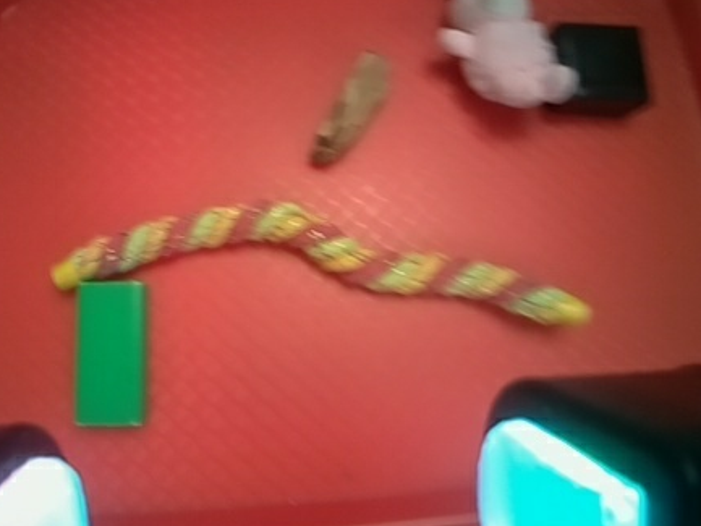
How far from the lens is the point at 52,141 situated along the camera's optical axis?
23.9 cm

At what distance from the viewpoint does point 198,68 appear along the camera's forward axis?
0.253 metres

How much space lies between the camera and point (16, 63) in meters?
0.243

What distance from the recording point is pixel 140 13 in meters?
0.254

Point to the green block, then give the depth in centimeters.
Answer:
[110,353], 21.6 centimeters

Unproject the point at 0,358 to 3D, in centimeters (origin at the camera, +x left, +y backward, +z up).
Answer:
(15.6, -22.2, -4.4)

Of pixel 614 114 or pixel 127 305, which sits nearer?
pixel 127 305

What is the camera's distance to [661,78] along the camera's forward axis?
0.932ft

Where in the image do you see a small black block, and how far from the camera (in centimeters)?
(599,70), 26.1 centimeters

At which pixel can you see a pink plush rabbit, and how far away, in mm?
(501, 39), 244 mm

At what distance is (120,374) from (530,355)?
0.590 feet

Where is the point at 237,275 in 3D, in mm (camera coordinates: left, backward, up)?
(51, -238, -6)

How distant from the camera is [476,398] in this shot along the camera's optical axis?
243 mm

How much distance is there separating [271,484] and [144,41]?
8.62 inches

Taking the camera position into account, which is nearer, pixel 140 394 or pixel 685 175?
pixel 140 394

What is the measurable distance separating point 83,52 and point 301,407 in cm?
20.3

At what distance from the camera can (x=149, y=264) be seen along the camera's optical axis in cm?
23.4

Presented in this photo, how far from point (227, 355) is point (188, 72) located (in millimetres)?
138

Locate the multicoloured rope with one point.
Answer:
(314, 248)

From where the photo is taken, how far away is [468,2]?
25.4 cm

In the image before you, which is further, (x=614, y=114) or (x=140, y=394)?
(x=614, y=114)

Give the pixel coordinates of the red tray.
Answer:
[219, 44]
